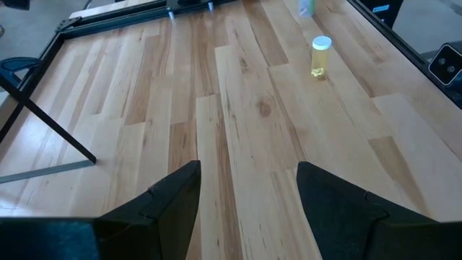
Operator: Lateral shift needed to align the end effector with the yellow bottle? Use cm.
Robot: right 12.3
Operator: Can you tell how far the yellow bottle is from the camera? Use cm.
Robot: 34.9
Operator: Seen from my wrist camera, is the yellow bottle above or below my line, and how far? Use cm.
Robot: up 6.3
